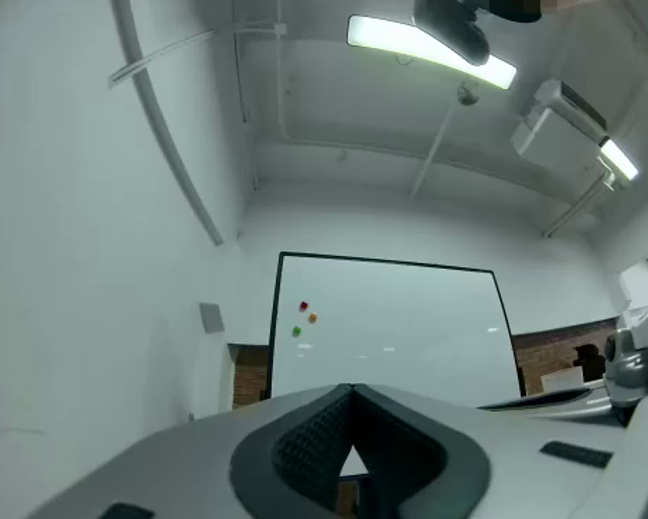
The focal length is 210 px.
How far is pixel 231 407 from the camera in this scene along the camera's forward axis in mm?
1261

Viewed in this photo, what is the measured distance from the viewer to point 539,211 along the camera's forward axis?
2228mm

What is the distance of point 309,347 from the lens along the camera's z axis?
0.745m

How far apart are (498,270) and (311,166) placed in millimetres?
2204

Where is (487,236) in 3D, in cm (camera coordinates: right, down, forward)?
(184.1, -30.1, 202.5)

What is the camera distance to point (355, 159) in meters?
1.999

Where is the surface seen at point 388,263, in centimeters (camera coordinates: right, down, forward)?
(30.2, 1.7, 97.4)

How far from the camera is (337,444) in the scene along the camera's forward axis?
76 mm

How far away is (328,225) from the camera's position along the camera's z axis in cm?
194.2

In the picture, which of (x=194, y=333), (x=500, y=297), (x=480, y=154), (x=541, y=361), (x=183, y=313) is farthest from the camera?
(x=480, y=154)

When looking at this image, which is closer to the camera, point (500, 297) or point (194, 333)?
point (500, 297)

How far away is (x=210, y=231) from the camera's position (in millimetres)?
1462

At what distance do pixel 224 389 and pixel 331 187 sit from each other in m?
2.051

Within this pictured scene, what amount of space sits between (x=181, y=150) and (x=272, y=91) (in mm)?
1089

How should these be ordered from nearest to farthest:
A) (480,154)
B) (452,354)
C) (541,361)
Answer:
1. (452,354)
2. (541,361)
3. (480,154)

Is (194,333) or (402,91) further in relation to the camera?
(402,91)

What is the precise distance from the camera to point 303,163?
206.7 cm

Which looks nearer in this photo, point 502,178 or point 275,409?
point 275,409

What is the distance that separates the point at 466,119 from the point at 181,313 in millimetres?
2791

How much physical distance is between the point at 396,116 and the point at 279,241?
5.112 ft

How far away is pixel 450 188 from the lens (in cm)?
218.6

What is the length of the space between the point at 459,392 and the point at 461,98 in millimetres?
1861

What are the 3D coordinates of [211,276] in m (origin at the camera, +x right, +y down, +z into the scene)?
(-0.819, 0.111, 1.485)
